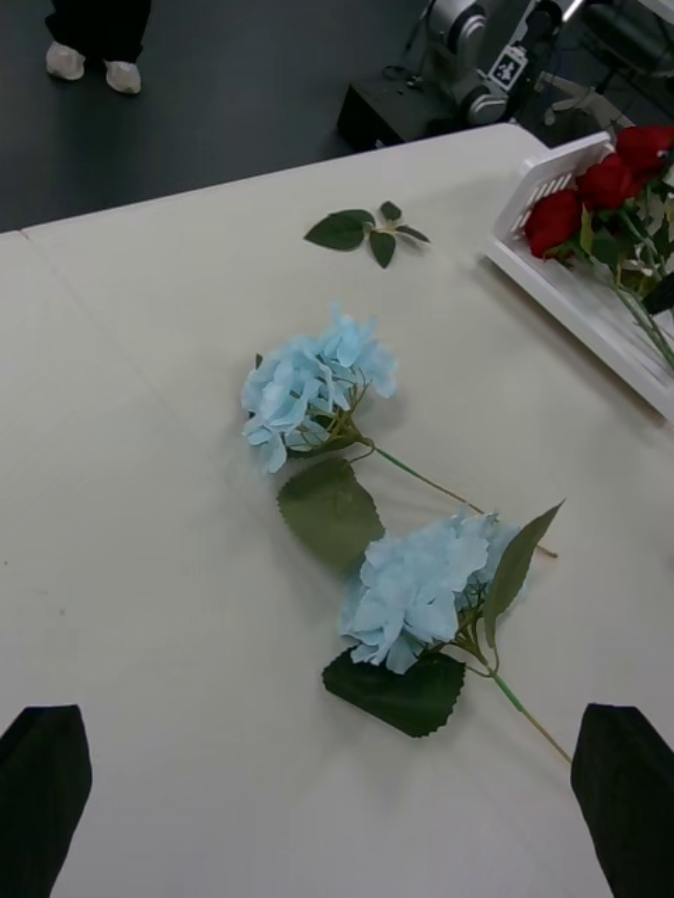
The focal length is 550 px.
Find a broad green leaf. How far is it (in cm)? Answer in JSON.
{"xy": [427, 696], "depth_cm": 34.1}
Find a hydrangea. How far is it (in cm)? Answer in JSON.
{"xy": [294, 394], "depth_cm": 40.6}
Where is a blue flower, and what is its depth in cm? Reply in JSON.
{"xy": [399, 599], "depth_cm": 35.0}
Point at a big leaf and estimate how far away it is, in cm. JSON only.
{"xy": [513, 568], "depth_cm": 39.1}
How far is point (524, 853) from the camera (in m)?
0.36
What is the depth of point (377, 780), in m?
0.35
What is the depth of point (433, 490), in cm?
48.8
